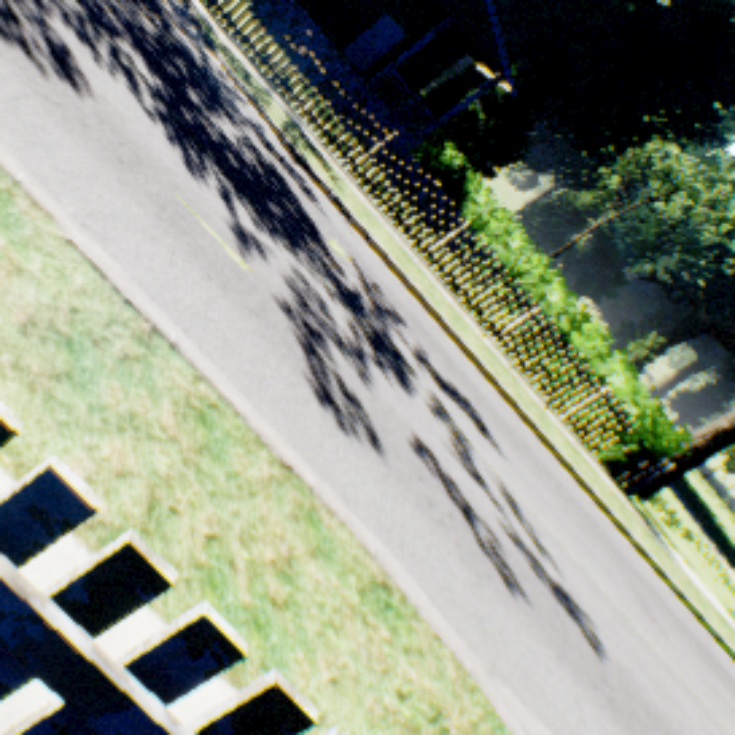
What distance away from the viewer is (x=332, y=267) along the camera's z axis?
35.8 feet

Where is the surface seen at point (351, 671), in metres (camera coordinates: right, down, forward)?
(-0.14, 1.47, 4.84)

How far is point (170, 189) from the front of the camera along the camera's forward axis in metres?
7.25

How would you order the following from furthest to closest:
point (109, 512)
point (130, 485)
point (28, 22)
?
point (28, 22), point (130, 485), point (109, 512)

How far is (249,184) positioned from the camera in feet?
32.3

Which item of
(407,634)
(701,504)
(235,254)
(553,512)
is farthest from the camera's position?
(701,504)

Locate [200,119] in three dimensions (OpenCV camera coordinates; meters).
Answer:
(-1.94, -2.90, 9.71)

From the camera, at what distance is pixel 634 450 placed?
21.6 metres

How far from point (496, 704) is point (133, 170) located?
4505mm

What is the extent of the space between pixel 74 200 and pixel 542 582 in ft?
21.8

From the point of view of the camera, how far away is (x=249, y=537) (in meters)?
4.66

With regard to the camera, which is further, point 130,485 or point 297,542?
point 297,542

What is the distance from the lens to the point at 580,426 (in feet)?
69.5

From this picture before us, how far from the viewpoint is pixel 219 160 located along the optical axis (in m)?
9.31

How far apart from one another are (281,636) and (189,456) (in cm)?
93

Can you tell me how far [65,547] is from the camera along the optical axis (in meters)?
3.31

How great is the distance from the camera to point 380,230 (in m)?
16.0

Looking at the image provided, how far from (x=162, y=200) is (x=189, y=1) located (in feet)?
29.5

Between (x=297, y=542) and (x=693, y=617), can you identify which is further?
(x=693, y=617)

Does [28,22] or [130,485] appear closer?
[130,485]

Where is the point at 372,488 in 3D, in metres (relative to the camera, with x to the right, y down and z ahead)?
(-0.01, 0.87, 7.12)

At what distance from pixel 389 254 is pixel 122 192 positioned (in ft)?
29.5

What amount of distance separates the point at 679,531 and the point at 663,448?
8.29m
